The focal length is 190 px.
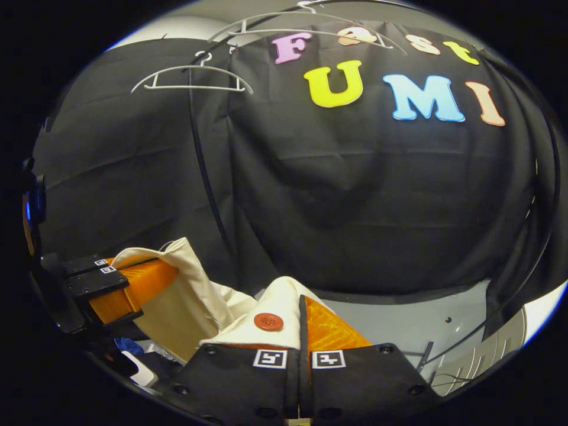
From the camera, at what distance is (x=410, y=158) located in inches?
23.59

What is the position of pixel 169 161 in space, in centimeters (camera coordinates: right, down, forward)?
(-49.4, -25.2, 67.6)

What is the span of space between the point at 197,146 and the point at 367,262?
85.8 cm

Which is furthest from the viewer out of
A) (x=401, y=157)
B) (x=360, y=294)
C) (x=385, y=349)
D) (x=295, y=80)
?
(x=360, y=294)

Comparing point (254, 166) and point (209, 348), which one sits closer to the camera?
point (209, 348)

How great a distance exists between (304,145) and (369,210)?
417mm

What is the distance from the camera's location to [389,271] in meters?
0.752

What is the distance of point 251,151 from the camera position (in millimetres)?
892

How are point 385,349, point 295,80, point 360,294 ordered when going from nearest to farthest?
point 385,349, point 295,80, point 360,294

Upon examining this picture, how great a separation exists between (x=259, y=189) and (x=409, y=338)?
3.622ft

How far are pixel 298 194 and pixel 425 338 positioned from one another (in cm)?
101.6

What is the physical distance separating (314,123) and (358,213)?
479mm

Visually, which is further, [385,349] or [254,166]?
[254,166]

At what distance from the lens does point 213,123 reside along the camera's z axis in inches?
32.80

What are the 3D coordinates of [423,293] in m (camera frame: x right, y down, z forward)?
(0.749, 0.496, 0.732)

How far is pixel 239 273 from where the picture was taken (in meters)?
1.017

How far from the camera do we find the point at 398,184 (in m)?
0.647

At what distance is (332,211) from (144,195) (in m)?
0.801

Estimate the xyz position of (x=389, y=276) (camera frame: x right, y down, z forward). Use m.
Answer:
(0.502, 0.343, 0.757)

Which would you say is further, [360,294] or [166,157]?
[360,294]

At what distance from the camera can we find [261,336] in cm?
8.0

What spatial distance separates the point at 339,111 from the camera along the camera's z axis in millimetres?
671

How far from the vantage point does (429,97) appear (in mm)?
467
